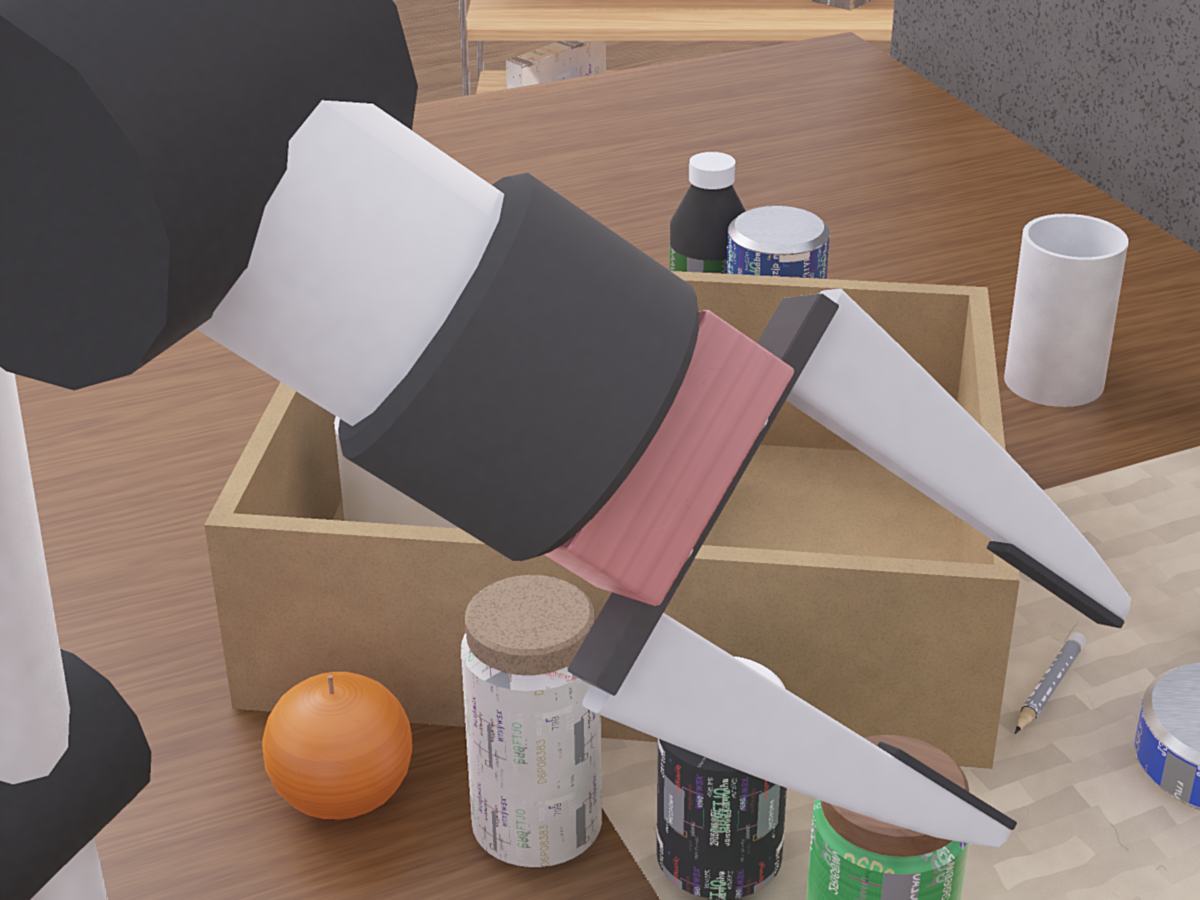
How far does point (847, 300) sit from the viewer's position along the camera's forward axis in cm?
42.9

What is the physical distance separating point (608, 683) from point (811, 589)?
19.24 inches

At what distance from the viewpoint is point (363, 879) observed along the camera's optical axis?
873 mm

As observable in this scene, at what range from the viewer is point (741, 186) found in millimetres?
1531

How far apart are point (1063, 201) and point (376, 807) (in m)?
0.87

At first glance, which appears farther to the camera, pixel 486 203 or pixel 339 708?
pixel 339 708

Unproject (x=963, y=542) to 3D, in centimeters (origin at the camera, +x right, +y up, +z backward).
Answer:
(20.9, -5.3, -104.9)

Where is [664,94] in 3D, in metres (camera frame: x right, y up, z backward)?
(0.060, 0.331, -1.703)

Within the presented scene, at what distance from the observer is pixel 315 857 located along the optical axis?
34.87 inches

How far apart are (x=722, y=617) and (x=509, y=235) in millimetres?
547

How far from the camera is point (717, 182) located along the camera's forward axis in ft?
3.96

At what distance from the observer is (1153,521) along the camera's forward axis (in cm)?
111.7

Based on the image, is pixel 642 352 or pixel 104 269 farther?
pixel 642 352

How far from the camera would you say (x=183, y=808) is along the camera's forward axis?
0.92 metres

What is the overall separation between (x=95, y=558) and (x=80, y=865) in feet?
1.30

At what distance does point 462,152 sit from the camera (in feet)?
5.23

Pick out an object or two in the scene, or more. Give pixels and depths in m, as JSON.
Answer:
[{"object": "mug", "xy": [1065, 309], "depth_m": 1.192}, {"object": "pen", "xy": [1050, 680], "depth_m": 0.978}]

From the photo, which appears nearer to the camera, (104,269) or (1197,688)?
(104,269)
